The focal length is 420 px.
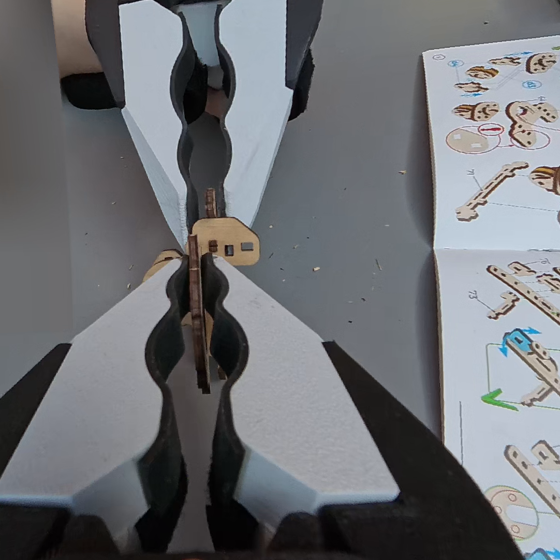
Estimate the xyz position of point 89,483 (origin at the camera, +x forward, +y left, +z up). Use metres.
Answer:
(0.059, 0.030, -0.032)

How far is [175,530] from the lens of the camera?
5.59 inches

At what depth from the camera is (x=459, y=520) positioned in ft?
0.215

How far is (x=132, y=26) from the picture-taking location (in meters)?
0.157

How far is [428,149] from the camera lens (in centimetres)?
23.7

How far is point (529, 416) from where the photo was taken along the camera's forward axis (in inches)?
6.16

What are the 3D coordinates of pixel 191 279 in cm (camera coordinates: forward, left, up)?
(12.5, 3.0, 0.0)

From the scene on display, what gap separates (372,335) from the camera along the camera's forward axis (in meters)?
0.181

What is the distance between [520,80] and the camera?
0.252 metres

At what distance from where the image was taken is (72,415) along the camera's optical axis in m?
0.070

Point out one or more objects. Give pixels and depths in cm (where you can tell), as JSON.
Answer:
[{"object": "grey tabletop", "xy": [348, 176], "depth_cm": 23.3}, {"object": "edge-on plate", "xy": [200, 327]}]
